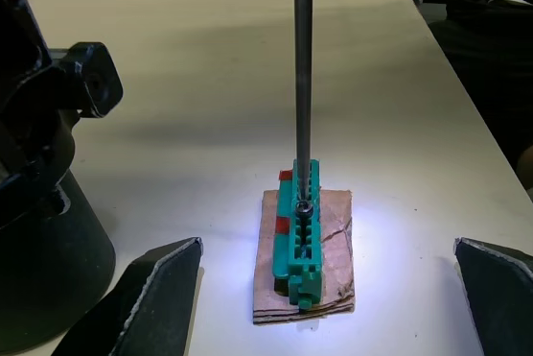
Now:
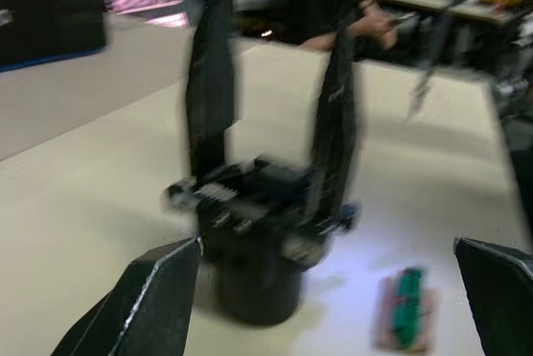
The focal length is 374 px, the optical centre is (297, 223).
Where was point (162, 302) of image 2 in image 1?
on the gripper
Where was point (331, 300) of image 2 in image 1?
hidden
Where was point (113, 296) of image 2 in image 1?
on the gripper
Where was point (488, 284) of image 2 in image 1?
on the gripper
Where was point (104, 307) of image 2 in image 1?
on the gripper
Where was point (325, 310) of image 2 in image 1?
hidden
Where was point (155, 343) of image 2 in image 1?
on the gripper
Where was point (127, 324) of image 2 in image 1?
on the gripper
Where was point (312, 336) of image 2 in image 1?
hidden
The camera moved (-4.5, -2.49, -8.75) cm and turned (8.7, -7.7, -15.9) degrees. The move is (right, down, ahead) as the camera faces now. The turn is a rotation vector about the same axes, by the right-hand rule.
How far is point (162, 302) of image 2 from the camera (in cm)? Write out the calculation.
In image 1: it moves with the camera, so can't triangulate
Depth by eye ≈ 7.4 cm
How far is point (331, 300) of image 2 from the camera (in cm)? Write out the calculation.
In image 1: hidden, so can't triangulate
Depth by eye ≈ 20.4 cm
